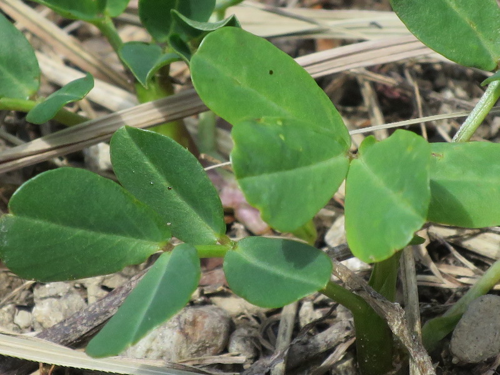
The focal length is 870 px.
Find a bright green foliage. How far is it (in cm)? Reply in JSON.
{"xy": [259, 83], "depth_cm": 12.3}
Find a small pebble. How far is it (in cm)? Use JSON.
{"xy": [186, 335], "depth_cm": 15.6}
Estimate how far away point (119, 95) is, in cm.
20.7
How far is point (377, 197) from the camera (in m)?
0.112
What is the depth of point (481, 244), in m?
0.173
